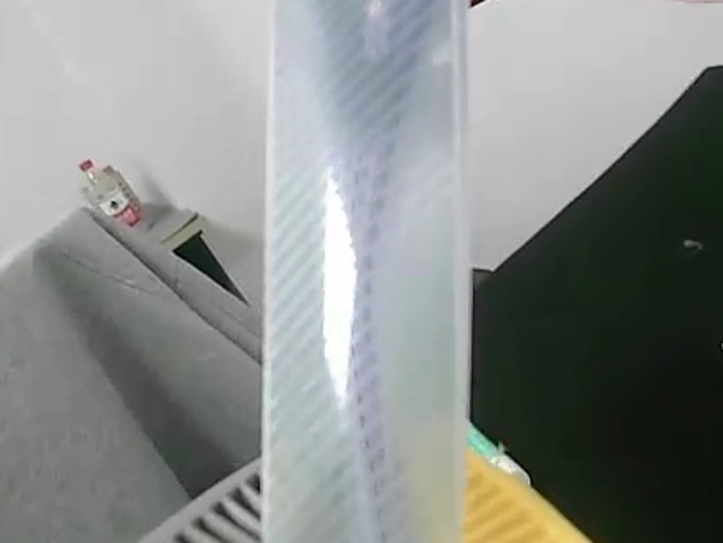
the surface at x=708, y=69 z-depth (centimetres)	92.9
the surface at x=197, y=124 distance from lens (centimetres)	192.8
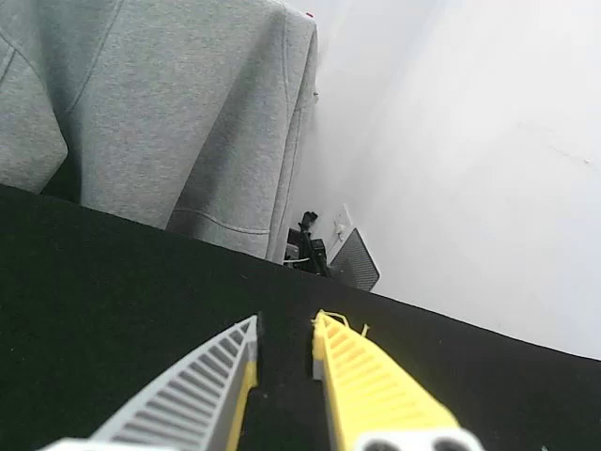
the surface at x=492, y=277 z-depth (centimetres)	91.1
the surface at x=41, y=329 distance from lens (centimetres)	29.1
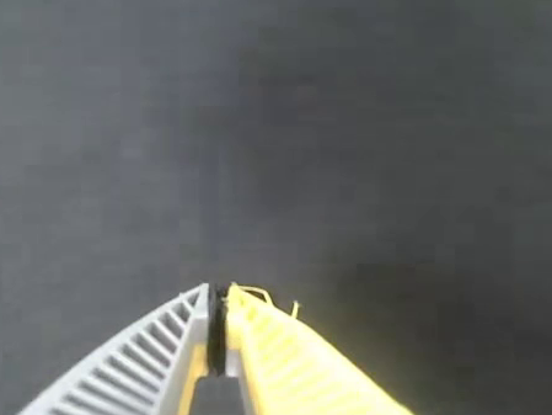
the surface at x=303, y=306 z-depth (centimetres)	17.0
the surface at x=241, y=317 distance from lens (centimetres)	11.8
